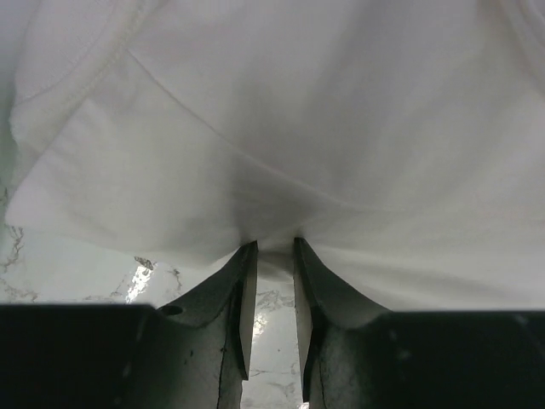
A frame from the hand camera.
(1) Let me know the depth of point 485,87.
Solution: It's about 12.1 cm away.
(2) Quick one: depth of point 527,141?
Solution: Point 527,141 sits about 12.6 cm away.
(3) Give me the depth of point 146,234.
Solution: Somewhere near 15.0 cm.
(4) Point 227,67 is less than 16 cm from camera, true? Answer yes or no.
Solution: yes
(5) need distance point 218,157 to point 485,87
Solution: I'd say 10.4 cm.
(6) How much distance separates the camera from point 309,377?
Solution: Maybe 10.1 cm.
